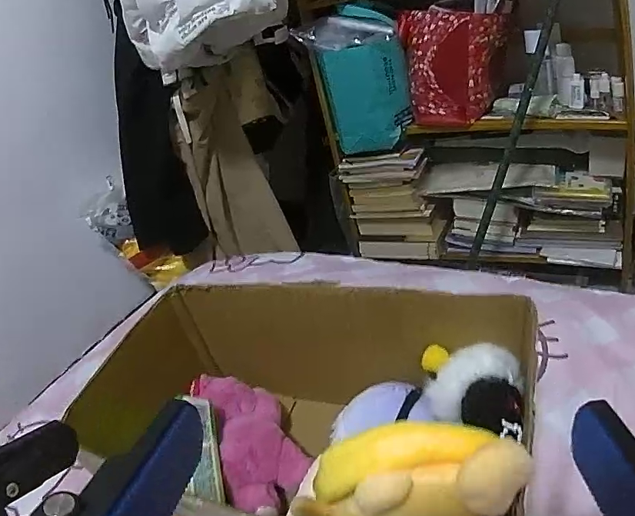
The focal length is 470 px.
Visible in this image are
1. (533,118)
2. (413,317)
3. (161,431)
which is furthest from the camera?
(533,118)

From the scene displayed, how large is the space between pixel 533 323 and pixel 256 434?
0.183 metres

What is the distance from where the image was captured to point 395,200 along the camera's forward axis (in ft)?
3.602

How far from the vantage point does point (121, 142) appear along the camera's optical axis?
108.5cm

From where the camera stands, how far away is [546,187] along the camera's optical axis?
0.937 meters

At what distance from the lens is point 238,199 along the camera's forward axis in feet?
3.899

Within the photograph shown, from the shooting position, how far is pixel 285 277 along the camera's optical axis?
558 millimetres

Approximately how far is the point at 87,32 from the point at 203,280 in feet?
3.158

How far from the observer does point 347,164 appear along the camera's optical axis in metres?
1.092

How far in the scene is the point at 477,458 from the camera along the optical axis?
0.134m

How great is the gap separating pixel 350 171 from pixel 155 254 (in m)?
0.547

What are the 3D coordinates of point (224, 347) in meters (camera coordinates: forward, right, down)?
(0.351, -0.071, 0.066)

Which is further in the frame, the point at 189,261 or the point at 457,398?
the point at 189,261

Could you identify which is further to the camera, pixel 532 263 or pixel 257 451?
pixel 532 263

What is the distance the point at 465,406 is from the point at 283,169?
3.460 ft

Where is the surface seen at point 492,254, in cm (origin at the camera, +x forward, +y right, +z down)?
(105.7, 40.7, -1.0)

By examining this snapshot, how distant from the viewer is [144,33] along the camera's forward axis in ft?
2.903

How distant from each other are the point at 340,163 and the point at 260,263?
0.554 m

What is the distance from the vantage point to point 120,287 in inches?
52.00

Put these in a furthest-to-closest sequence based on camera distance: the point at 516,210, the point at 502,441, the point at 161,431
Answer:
the point at 516,210, the point at 502,441, the point at 161,431

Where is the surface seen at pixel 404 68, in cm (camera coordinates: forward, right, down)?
(94.5, 17.6, -40.7)

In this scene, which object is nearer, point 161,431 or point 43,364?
point 161,431

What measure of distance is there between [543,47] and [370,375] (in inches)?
28.46
